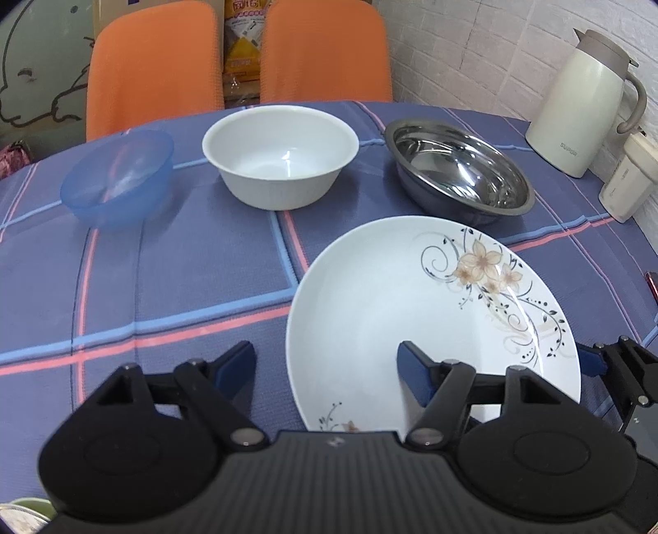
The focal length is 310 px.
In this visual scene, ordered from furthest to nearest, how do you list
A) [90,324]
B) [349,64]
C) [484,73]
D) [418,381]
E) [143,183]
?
1. [349,64]
2. [484,73]
3. [143,183]
4. [90,324]
5. [418,381]

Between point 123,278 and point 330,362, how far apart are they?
14.7 cm

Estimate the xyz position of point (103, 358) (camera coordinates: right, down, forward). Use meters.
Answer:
(-0.138, 0.051, 0.135)

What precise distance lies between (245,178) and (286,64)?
0.659 metres

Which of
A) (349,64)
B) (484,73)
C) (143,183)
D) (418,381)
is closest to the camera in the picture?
(418,381)

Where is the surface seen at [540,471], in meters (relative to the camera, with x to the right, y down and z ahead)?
(0.040, 0.040, 0.041)

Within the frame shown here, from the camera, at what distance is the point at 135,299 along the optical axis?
0.162 m

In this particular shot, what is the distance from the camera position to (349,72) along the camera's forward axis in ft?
2.319

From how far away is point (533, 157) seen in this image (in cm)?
38.8

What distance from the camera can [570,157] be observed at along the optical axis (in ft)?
1.181

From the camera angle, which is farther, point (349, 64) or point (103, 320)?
point (349, 64)

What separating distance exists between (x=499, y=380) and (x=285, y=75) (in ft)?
2.619

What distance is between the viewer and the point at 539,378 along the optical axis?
0.266 feet

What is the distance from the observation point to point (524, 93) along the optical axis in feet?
1.652

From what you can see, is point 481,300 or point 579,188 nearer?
point 481,300

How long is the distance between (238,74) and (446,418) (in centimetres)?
113.7

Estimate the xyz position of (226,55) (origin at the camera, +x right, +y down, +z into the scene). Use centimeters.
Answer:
(-38.2, -74.0, 79.8)

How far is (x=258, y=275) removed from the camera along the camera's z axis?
18.8 centimetres

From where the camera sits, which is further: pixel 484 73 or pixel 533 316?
pixel 484 73

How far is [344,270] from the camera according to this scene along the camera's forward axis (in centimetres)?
17.1

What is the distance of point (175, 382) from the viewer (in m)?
0.084

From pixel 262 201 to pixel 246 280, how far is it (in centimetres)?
5.8

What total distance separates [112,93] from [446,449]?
33.60 inches
